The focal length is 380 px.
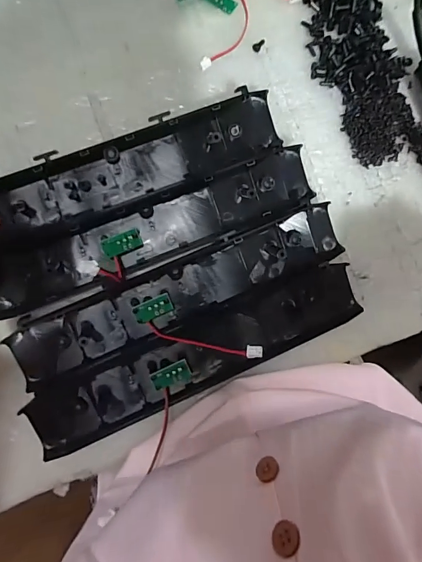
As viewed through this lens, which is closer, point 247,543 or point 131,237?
point 247,543

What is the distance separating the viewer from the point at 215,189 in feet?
1.048

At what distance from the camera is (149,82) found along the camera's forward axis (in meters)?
0.311

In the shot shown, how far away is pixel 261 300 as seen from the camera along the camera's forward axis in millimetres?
332

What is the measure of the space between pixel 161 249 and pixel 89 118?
12.7 centimetres

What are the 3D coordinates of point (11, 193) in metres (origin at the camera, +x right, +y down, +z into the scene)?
(-0.157, -0.070, 0.290)

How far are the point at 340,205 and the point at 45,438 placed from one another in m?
0.309

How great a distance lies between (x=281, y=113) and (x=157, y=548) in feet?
1.027

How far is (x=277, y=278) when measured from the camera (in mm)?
331

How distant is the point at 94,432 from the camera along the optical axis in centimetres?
32.0

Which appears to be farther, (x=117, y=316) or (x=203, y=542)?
(x=117, y=316)

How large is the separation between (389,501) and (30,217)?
28.9cm

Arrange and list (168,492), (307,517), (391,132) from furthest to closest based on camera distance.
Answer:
1. (391,132)
2. (168,492)
3. (307,517)

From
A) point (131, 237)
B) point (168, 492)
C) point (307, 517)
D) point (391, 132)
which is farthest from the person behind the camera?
point (391, 132)

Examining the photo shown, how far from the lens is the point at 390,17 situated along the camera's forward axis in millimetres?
330

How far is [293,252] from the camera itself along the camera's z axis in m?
0.329

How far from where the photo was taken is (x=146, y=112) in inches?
12.34

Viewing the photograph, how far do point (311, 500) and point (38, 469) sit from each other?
0.788ft

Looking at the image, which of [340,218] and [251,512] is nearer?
[251,512]

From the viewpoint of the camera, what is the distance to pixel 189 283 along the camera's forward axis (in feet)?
1.056

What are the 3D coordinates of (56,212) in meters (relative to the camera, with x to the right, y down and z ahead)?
(-0.126, -0.058, 0.306)

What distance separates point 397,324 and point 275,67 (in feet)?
0.830

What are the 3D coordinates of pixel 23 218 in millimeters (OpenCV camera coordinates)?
(-149, -51, 298)
